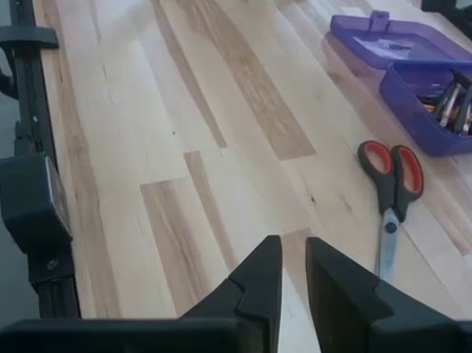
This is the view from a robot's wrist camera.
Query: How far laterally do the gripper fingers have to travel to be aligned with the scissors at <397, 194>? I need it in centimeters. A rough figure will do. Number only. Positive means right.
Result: +12
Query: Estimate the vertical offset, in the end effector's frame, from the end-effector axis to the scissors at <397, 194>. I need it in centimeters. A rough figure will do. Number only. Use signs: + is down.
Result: +7
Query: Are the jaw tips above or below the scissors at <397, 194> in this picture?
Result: below
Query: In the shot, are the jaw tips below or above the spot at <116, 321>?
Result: above
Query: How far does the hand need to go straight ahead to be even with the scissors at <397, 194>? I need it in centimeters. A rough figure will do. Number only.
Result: 22
